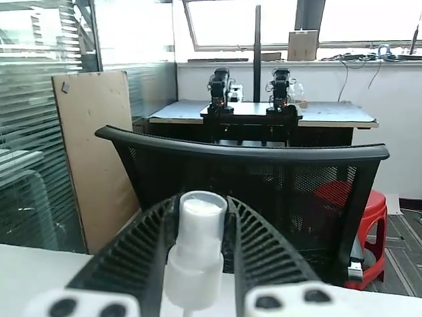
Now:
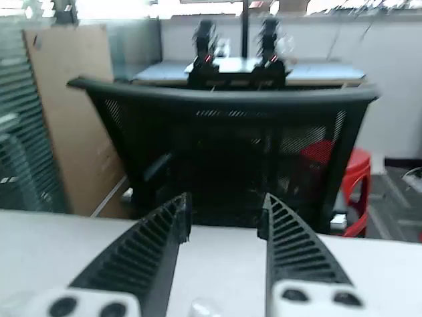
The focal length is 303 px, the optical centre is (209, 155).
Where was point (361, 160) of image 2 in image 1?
[376, 202]
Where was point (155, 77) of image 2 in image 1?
[171, 116]
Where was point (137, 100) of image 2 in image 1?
[157, 147]
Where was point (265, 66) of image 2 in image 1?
[277, 111]
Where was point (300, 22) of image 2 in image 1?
[310, 67]
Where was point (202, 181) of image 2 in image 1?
hidden
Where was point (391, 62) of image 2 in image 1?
[401, 106]
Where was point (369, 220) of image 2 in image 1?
[387, 264]
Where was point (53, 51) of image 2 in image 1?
[79, 95]
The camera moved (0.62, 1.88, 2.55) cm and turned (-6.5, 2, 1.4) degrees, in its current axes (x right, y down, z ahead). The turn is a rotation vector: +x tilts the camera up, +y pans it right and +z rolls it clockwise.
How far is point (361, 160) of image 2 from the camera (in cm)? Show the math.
Match in image 1: (376, 202)
Lens distortion: small
With the camera's turn undone = (376, 202) rotated by (6.5, -2, -1.4) degrees = (362, 163)
Disparity in y = 163 - 160 = 3 px, too small to triangulate
Depth ≈ 130.8 cm
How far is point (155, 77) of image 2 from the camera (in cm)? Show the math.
Match in image 1: (171, 116)
Lens distortion: small
With the camera's turn undone = (171, 116) rotated by (6.5, -2, -1.4) degrees = (158, 81)
Disparity in y = 81 - 77 = 4 px, too small to triangulate
Depth ≈ 157.3 cm
